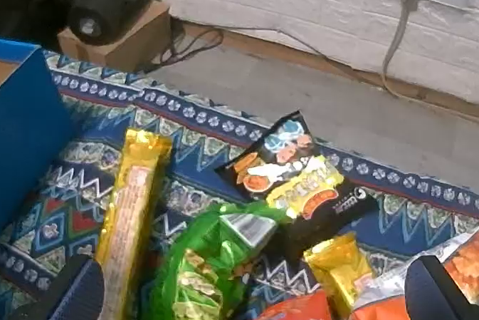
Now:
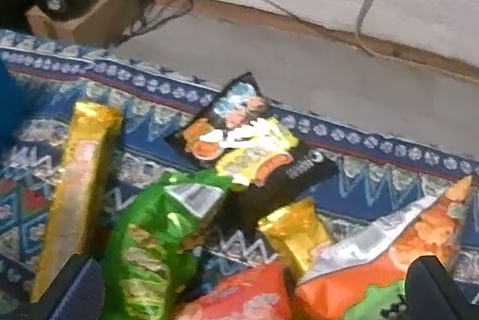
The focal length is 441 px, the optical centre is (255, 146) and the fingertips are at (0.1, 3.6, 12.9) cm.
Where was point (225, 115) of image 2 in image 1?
[276, 150]
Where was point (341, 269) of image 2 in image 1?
[389, 297]
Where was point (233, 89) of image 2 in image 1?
[283, 126]
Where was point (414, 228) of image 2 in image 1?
[452, 262]
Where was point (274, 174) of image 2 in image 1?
[321, 209]
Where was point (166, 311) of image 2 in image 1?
out of view
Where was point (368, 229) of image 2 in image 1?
[408, 263]
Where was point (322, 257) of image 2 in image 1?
[369, 287]
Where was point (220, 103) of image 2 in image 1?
[270, 139]
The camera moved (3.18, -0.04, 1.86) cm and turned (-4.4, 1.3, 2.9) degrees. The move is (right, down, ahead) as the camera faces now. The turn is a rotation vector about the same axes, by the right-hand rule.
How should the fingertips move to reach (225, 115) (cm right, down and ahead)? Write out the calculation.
Match in image 1: (276, 150)
Lens distortion: small
With the camera's turn undone = (276, 150) rotated by (4.4, -1.3, -2.9) degrees = (265, 115)
Disparity in x = 265 - 225 = 40 px
Pixels from centre = 265 - 255 = 10 px
Depth = (focal length * move right - pixels from centre * move ahead) / disparity = (441 * 3.18 - 10 * 1.86) / 40 = (1402.38 - 18.6) / 40 = 1383.78 / 40 = 34.6 cm
Right of the camera = (x - centre x) * depth / focal length = (225 - 255) * 34.6 / 441 = -2.4 cm
Down from the camera = (y - centre y) * depth / focal length = (115 - 146) * 34.6 / 441 = -2.4 cm
From the fingertips = (right, down, depth) - fingertips = (-2.4, -2.4, 34.6) - (0.1, 3.6, 12.9) = (-2.5, -6.0, 21.7) cm
Would closing now pinch that exact spot? no
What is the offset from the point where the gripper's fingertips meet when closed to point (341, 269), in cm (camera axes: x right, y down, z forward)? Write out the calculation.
Match in image 1: (389, 297)
Lens distortion: too large to triangulate
Depth ≈ 24.1 cm
Right of the camera ≈ 4.9 cm
Down from the camera ≈ 7.0 cm
From the fingertips = (right, down, depth) - fingertips = (4.9, 7.0, 24.1) - (0.1, 3.6, 12.9) = (4.8, 3.4, 11.2) cm
Would closing now pinch that exact spot? no
